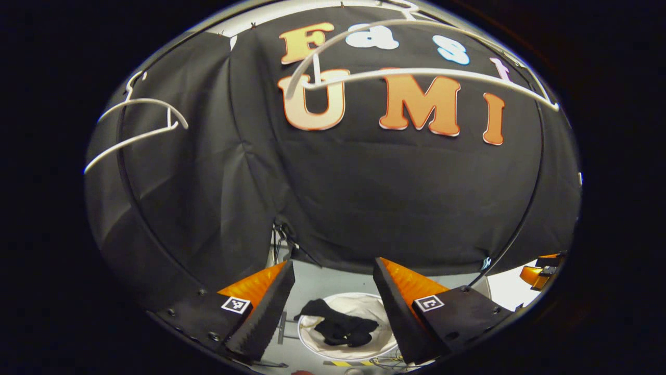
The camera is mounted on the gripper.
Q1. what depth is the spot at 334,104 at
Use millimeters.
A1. It's roughly 621 mm from the lens.

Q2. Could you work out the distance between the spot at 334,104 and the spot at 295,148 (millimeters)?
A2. I get 330 mm.

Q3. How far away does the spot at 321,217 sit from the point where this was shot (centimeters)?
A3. It's about 101.5 cm away.

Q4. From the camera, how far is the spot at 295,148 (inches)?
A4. It's about 32.7 in away.

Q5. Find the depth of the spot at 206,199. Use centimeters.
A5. Looks like 64.0 cm.

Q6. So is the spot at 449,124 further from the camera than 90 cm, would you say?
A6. No.

